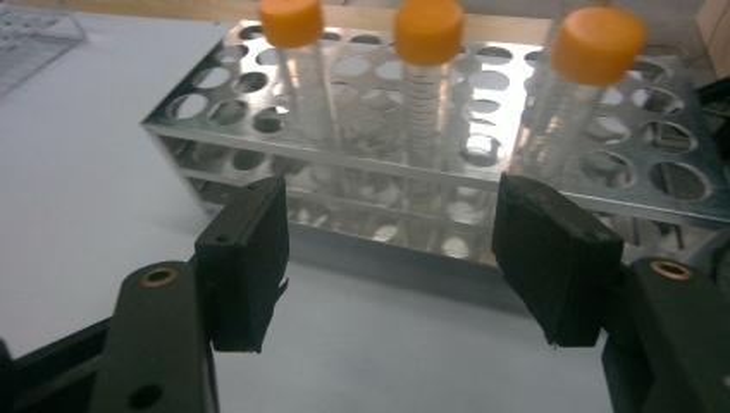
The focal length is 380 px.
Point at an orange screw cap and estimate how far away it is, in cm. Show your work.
Location: (601, 36)
Edge pixels: (561, 27), (632, 63)
Span in the image = sqrt((632 - 561)**2 + (63 - 27)**2) = 80 px
True span ~ 2.0 cm
Distance from the camera = focal length * true span / span in the image = 380 * 2.0 / 80 = 9.5 cm
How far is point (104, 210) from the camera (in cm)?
24.3
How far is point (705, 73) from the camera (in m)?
1.401
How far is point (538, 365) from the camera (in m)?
0.166
